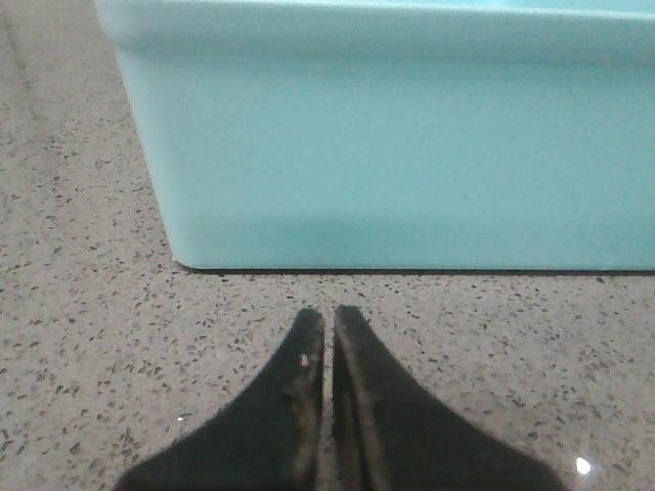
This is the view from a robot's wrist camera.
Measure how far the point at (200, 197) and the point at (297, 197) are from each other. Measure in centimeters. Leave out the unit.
3.3
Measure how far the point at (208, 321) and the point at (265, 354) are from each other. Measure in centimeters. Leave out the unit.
2.5
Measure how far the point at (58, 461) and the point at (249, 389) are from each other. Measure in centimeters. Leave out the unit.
9.0
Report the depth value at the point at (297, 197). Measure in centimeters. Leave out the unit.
17.5
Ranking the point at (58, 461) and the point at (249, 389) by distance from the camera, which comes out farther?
point at (58, 461)
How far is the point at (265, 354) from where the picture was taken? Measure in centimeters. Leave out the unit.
16.8
